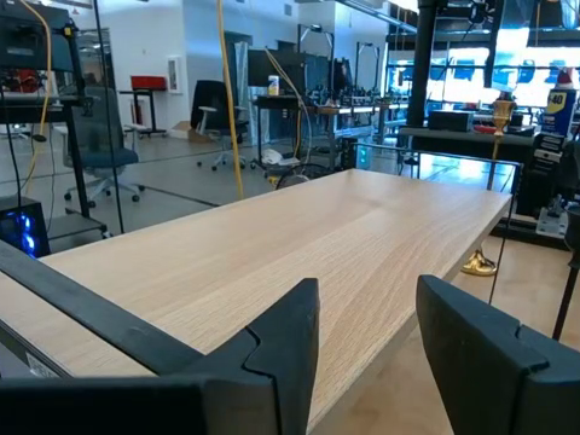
The depth of the surface at x=364, y=273 is 0.2 m.
The vector from the surface at x=515, y=160 to the surface at x=42, y=25 has a length of 2.6 m.
Judging by eye, the surface at x=42, y=25 is 2.4 m from the camera.
The real-world distance between the surface at x=79, y=135 and the surface at x=551, y=105 is approximately 3.1 m.
The distance from the camera to the surface at x=381, y=38 exceeds that to the surface at x=515, y=160 by 3.8 m.
The photo places the surface at x=551, y=105 at a depth of 0.9 m.
